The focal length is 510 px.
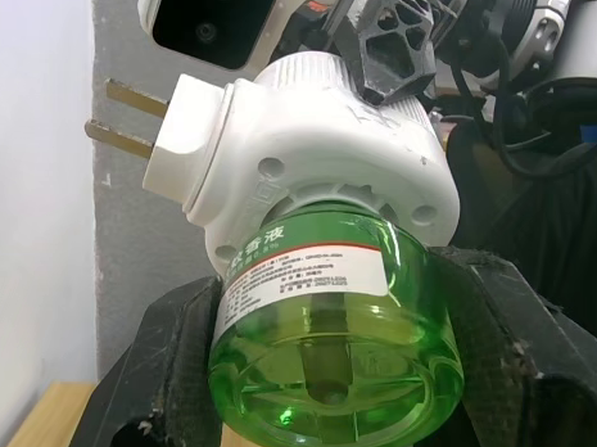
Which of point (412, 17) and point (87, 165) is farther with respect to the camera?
point (87, 165)

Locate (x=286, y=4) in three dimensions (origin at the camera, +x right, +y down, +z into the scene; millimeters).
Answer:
(-4, -78, 185)

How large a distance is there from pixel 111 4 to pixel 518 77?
506mm

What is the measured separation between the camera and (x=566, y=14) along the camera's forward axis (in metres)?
0.270

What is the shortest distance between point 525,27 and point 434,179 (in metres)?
0.196

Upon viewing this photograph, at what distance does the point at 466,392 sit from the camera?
0.275 feet

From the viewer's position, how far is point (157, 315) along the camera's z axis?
0.081 metres

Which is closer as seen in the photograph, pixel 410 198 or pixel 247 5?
pixel 410 198

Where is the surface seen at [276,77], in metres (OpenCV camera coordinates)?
(-0.005, -0.035, 0.125)

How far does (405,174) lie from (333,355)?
46 mm

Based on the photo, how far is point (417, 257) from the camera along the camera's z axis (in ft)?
0.302

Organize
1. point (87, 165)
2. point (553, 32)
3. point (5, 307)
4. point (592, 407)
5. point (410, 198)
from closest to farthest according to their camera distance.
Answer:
point (592, 407)
point (410, 198)
point (553, 32)
point (5, 307)
point (87, 165)

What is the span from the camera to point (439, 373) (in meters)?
0.082

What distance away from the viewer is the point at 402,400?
88 mm

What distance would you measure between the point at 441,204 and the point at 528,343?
53mm

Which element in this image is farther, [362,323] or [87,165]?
[87,165]

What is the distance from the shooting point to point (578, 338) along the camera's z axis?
68 millimetres

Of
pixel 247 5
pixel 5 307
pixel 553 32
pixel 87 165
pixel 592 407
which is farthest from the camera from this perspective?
pixel 87 165

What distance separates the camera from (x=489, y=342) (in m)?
0.072

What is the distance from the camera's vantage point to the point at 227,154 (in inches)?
4.27

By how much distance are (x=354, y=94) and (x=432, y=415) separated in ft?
0.229

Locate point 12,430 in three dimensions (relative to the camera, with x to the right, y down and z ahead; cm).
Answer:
(-27.4, 19.8, 46.1)

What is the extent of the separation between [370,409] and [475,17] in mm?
224
